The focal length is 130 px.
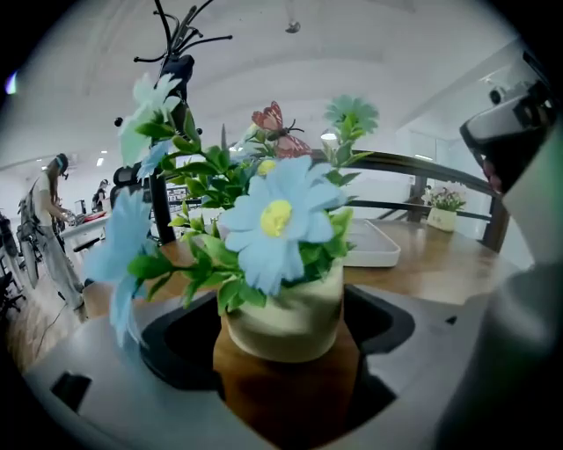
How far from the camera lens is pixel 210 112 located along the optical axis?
2.976 m

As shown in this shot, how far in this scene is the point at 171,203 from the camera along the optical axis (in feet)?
2.911

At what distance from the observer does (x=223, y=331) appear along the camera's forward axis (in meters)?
0.101

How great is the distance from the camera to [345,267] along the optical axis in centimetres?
19.9

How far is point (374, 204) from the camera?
564 mm

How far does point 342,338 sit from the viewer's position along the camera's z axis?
0.094 meters

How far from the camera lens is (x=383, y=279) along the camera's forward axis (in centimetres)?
16.2

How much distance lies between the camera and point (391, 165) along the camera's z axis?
1.544ft
